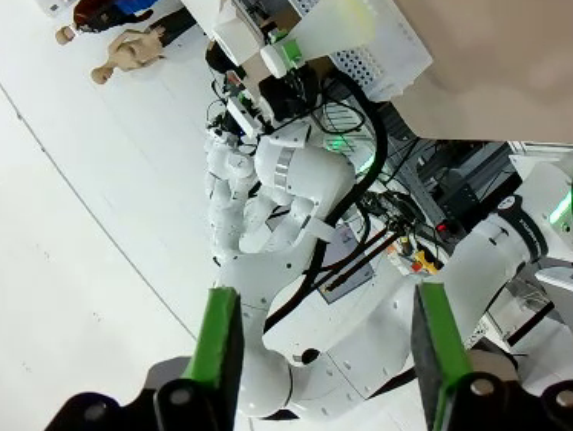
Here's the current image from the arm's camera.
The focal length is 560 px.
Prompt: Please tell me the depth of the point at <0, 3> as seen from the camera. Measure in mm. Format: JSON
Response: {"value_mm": 4388}

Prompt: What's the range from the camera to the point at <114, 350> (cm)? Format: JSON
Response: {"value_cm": 508.4}

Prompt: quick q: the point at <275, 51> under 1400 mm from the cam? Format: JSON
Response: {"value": true}

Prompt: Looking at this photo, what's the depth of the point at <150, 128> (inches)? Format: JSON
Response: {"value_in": 193.4}

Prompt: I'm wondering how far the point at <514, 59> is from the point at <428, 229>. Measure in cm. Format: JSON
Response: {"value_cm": 148.0}

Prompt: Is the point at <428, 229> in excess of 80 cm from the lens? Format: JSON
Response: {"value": true}

